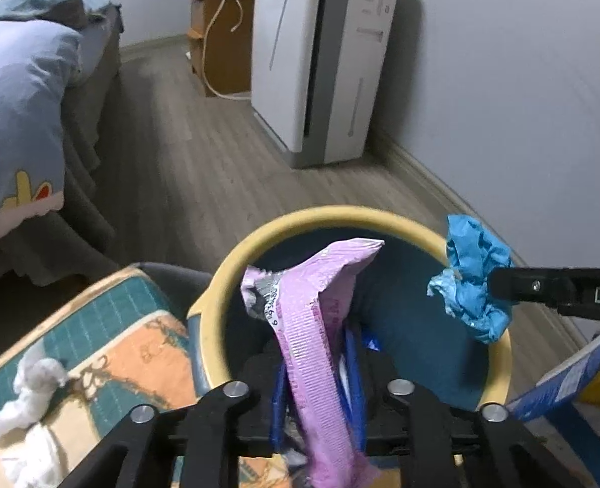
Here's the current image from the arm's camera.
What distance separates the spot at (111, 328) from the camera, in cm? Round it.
23
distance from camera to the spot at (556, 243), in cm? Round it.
45
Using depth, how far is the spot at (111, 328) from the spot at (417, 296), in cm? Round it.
32
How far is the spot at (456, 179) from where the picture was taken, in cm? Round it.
66
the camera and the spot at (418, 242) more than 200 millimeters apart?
Yes
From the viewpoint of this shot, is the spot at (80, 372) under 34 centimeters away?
Yes
